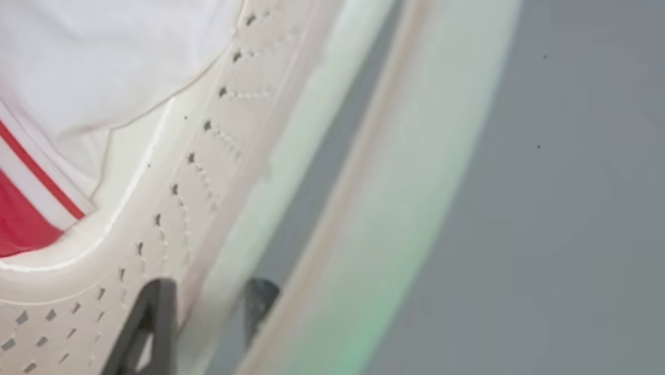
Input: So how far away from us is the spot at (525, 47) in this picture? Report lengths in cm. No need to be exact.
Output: approximately 45 cm
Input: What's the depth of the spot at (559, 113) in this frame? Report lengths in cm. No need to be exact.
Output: approximately 45 cm
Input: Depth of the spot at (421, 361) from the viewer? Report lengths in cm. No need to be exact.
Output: approximately 42 cm
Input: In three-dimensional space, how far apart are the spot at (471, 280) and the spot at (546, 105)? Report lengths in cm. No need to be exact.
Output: approximately 13 cm
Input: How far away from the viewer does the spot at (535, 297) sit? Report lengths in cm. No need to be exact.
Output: approximately 45 cm
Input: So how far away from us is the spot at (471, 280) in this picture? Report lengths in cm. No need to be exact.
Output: approximately 43 cm
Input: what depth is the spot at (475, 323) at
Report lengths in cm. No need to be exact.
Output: approximately 43 cm
